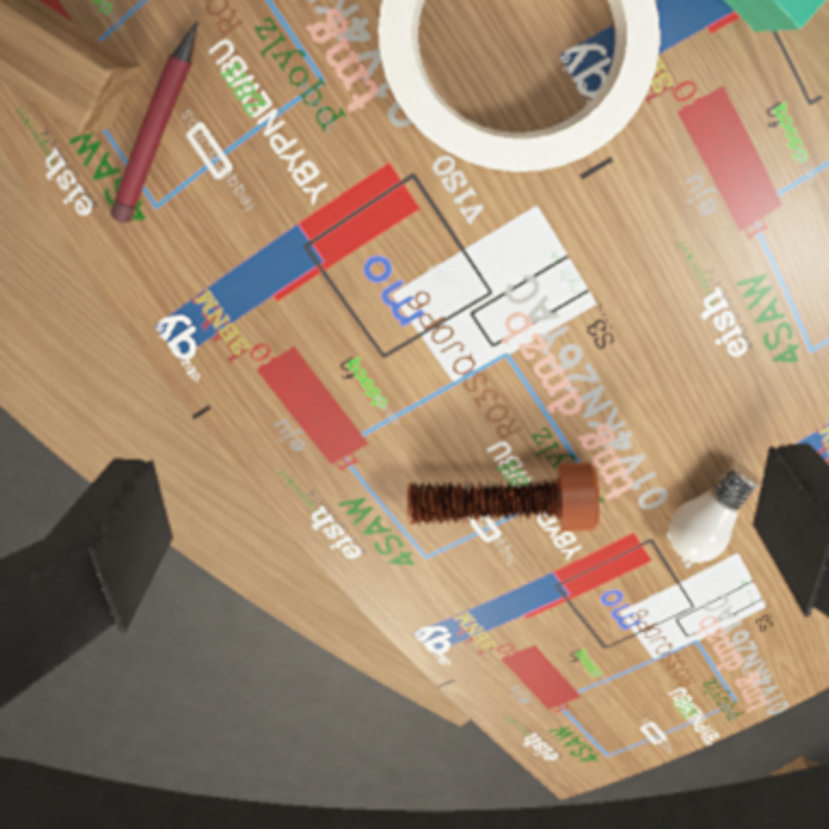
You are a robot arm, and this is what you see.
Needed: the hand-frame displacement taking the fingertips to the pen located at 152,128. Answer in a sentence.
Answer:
The pen located at 152,128 is 0.122 m to the left, 0.049 m up and 0.175 m forward.
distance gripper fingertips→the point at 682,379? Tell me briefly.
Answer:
Approximately 0.210 m.
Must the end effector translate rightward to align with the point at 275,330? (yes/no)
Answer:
no
